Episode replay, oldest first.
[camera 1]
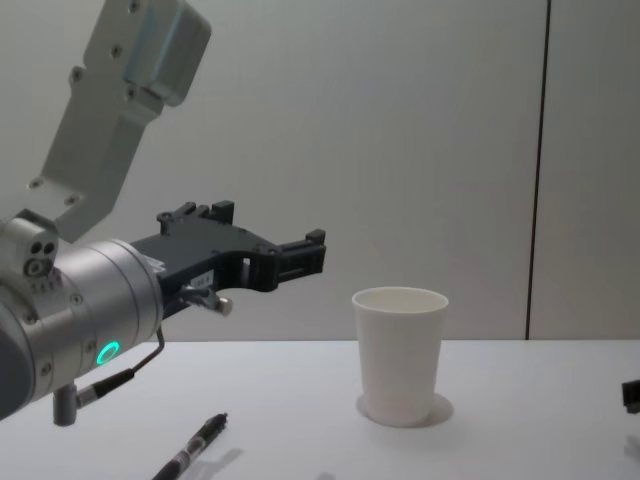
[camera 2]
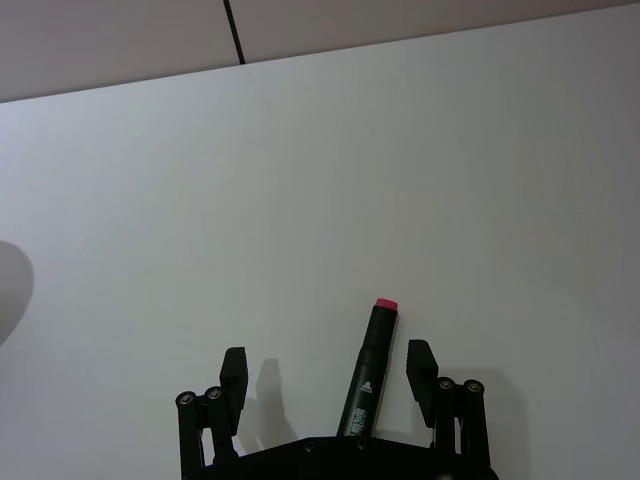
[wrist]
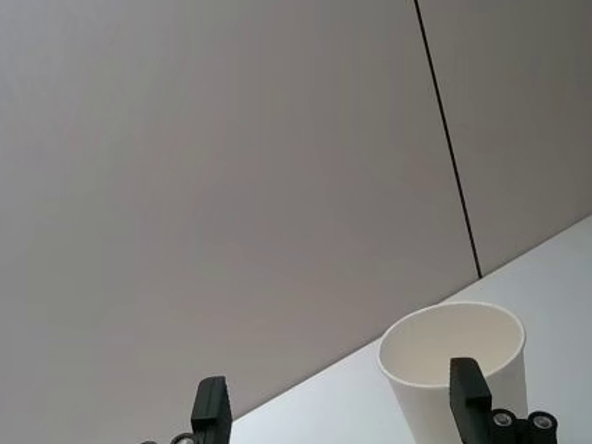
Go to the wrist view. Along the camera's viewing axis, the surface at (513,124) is fifty-nine centimetres out.
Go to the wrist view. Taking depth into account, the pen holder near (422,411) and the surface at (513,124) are forty centimetres apart.
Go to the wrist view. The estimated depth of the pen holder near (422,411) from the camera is thirty centimetres.
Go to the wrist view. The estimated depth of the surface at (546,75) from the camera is sixty centimetres.
